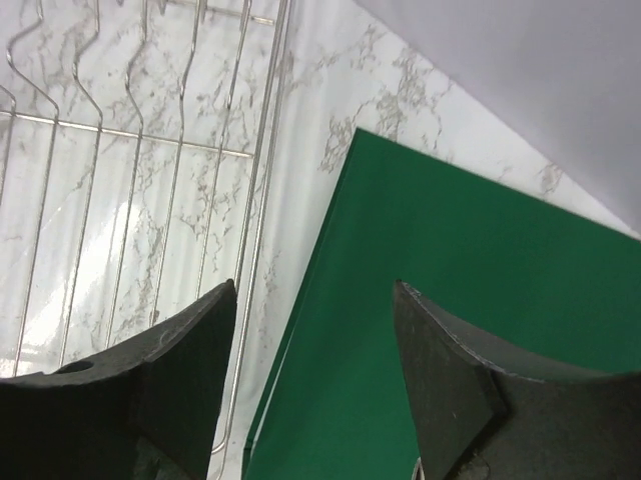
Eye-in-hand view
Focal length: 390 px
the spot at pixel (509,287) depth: 326 mm
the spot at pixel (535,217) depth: 348 mm
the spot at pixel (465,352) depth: 84 mm
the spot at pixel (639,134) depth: 277 mm
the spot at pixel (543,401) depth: 52 mm
